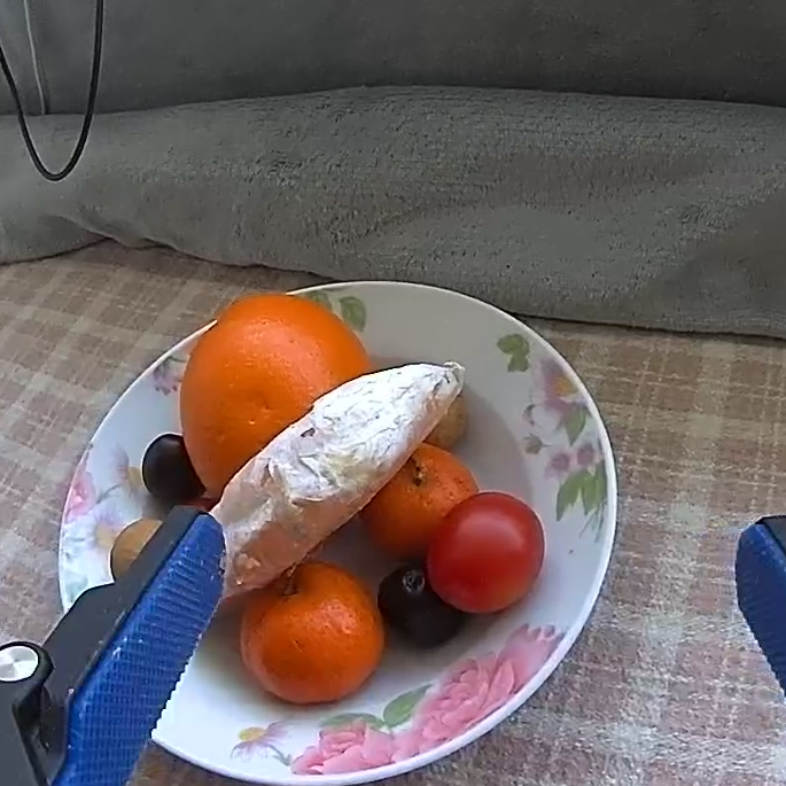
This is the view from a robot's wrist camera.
> Judging by the image, how wide do you think the red tomato @ 485,552 is (centimeters)? Answer in JSON.
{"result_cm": 3.0}
> Length of the straight line joining the plastic-wrapped fruit @ 345,465 and the red tomato @ 485,552 (centimeters)? Answer in JSON.
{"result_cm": 4.3}
> Who's farther from the camera here, the red tomato @ 485,552 or the floral white bowl @ 563,394? Answer in JSON.
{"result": "floral white bowl"}
> How far back from the lens is the plastic-wrapped fruit @ 345,465 (centimeters)? Answer in JSON.
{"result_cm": 16.9}
